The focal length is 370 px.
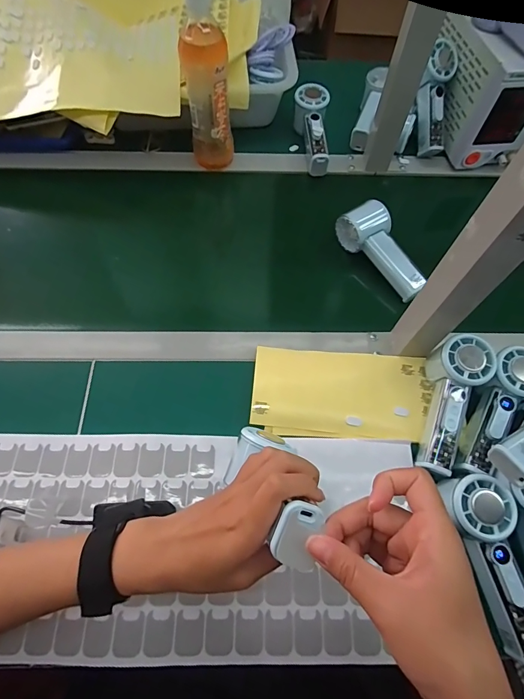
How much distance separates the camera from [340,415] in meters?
0.427

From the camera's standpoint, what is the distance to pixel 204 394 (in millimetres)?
557

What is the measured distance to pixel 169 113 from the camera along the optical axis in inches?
20.85

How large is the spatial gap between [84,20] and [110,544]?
73.6 cm

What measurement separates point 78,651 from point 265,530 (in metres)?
0.229

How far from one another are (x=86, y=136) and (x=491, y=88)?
2.021ft

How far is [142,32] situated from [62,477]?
0.676 meters

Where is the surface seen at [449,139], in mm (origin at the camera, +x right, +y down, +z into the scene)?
(309, -344, 608)

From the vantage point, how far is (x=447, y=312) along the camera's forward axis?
0.375 meters

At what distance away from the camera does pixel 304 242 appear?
1.049 metres

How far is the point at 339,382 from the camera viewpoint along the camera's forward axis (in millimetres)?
444

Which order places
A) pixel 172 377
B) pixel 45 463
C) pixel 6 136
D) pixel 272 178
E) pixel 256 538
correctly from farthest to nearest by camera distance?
1. pixel 272 178
2. pixel 6 136
3. pixel 172 377
4. pixel 45 463
5. pixel 256 538

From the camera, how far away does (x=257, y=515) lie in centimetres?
24.5

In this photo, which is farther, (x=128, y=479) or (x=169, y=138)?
(x=169, y=138)

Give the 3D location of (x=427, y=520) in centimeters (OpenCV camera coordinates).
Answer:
(9.5, 9.8, 21.2)

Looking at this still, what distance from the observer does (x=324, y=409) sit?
1.410 ft

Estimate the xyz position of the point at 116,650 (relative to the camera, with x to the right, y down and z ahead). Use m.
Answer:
(-0.126, 0.260, 0.320)

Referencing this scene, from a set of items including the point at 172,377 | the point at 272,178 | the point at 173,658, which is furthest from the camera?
the point at 272,178

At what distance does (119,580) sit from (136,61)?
67.3 centimetres

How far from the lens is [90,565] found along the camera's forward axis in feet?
0.886

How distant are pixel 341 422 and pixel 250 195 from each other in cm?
89.4

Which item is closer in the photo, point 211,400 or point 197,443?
point 197,443

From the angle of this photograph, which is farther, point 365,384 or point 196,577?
point 365,384
